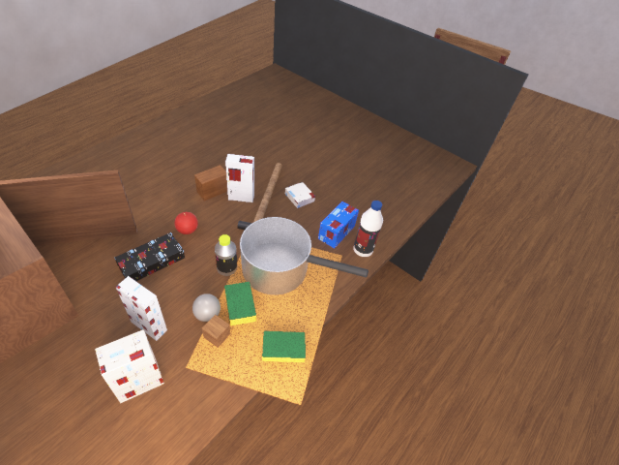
- Could you check which is nearer to the camera, pixel x=34, y=227 or pixel x=532, y=295? Reply in plain English.
- Pretty sure it's pixel x=34, y=227.
- Could you check which is nearer to the camera, pixel x=385, y=208 or pixel x=613, y=413? Reply in plain English.
- Pretty sure it's pixel x=385, y=208.
- Could you check which is nearer to the camera, pixel x=554, y=268 or the block located at x=211, y=182? Reply in plain English.
- Pretty sure it's the block located at x=211, y=182.
- Could you check which is nearer to the camera, pixel x=257, y=202 or pixel x=267, y=222? Reply in plain English.
- Pretty sure it's pixel x=267, y=222.
